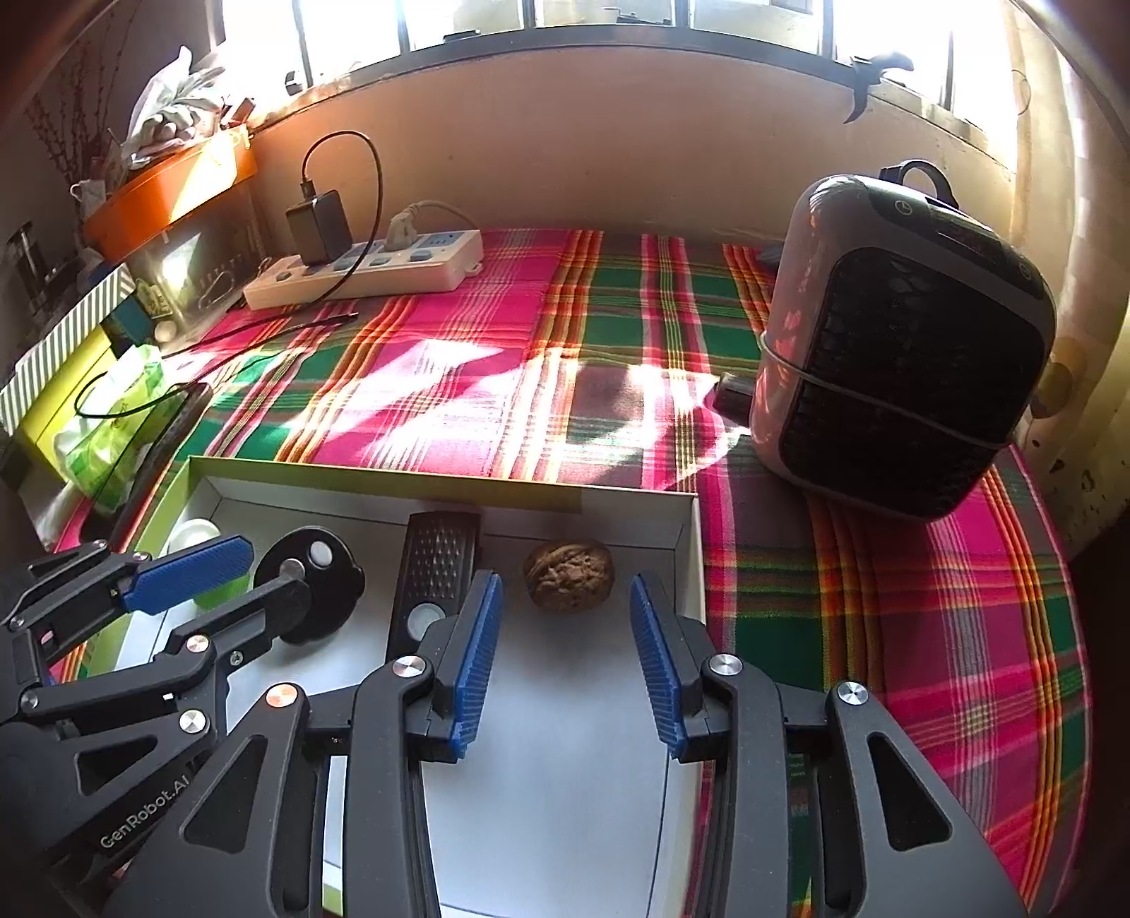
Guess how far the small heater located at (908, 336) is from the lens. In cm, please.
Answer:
~10.1 centimetres
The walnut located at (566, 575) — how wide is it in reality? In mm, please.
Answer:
~29 millimetres
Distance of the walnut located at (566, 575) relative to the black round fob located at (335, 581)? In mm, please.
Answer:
~86 millimetres
